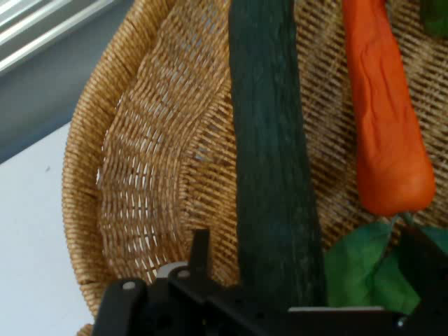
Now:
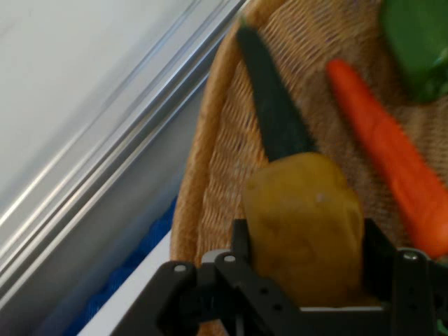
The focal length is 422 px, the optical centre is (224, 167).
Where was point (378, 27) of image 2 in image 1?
out of view
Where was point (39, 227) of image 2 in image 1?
out of view
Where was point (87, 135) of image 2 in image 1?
out of view
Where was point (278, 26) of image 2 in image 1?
out of view
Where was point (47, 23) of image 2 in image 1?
out of view
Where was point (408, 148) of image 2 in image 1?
[400, 80]
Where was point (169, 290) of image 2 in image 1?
on the gripper
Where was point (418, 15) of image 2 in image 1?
out of view
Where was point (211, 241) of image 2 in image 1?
[130, 120]
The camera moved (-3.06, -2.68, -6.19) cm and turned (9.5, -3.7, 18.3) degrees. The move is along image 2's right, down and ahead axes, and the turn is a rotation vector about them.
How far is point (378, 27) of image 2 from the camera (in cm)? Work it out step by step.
Match in image 1: out of view, so can't triangulate
Estimated depth: about 32.4 cm
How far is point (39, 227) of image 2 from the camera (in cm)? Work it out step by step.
Match in image 1: out of view, so can't triangulate
Estimated depth: about 47.3 cm
